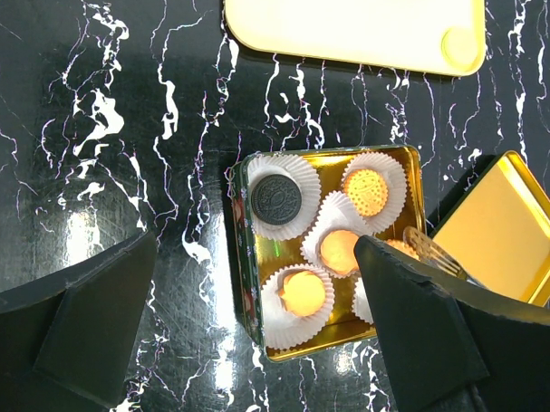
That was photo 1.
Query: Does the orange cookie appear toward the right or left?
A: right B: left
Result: A
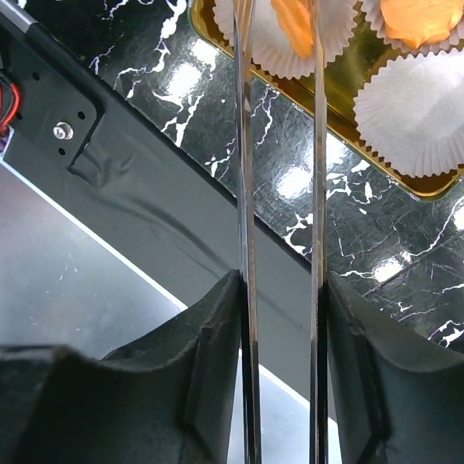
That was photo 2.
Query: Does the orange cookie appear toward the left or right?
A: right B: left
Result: A
